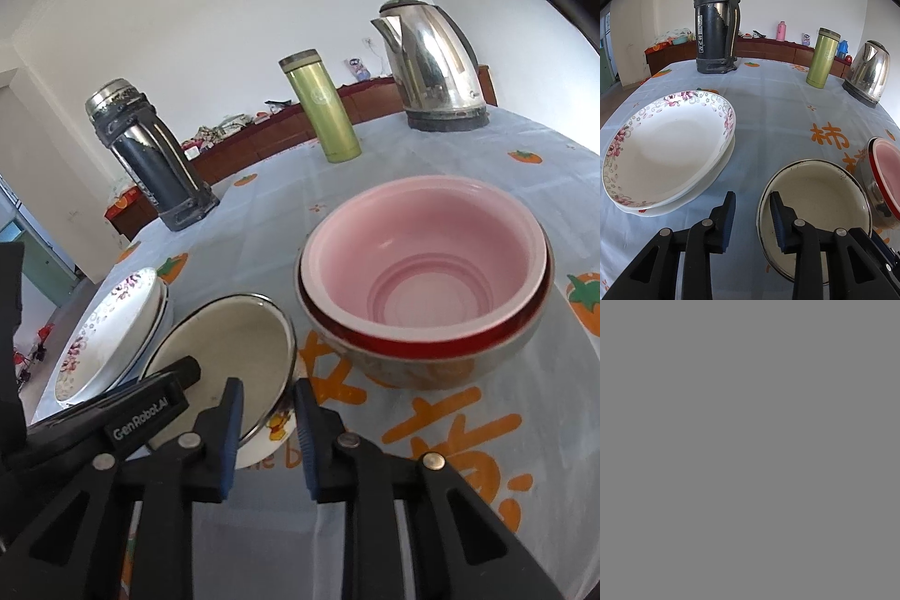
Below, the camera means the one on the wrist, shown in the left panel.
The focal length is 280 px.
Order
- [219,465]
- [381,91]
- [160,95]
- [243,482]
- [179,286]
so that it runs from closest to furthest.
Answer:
[219,465] < [243,482] < [179,286] < [381,91] < [160,95]

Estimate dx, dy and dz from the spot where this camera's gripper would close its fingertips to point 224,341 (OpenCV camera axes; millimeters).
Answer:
(-33, -17, 49)

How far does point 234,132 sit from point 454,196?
7.631 feet

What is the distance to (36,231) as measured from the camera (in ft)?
12.810

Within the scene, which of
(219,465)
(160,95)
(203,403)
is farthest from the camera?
(160,95)

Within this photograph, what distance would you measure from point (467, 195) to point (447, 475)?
13.6cm

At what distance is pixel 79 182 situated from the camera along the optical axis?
2284 millimetres

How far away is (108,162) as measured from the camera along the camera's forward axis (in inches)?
87.45

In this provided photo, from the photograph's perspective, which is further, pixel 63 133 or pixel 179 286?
pixel 63 133

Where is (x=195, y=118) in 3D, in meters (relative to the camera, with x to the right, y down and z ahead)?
(-0.868, -1.654, 2.033)

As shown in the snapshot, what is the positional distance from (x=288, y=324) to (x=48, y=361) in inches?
179.22

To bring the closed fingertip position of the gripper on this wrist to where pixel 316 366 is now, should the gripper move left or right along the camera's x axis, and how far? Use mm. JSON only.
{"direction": "right", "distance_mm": 25}

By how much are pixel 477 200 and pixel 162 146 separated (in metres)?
0.460

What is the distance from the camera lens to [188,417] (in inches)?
5.93

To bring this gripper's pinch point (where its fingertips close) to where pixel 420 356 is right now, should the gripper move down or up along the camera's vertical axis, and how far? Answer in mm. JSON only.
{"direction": "up", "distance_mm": 26}

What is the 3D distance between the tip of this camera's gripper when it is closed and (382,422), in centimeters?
6.1

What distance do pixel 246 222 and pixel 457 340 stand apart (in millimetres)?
342

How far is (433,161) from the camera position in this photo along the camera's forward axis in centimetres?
29.4

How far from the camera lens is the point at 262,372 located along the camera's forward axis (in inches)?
5.86

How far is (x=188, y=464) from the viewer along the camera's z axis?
6.3 centimetres

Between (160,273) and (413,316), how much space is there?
36.1cm

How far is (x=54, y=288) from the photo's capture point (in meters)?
4.300

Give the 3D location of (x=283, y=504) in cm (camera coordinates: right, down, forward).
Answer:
(-0.6, 10.3, 11.6)

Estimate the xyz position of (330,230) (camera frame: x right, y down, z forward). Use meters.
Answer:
(0.017, -0.038, 0.151)

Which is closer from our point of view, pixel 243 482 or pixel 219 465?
pixel 219 465

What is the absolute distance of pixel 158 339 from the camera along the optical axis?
21.8cm

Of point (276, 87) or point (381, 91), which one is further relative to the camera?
point (276, 87)
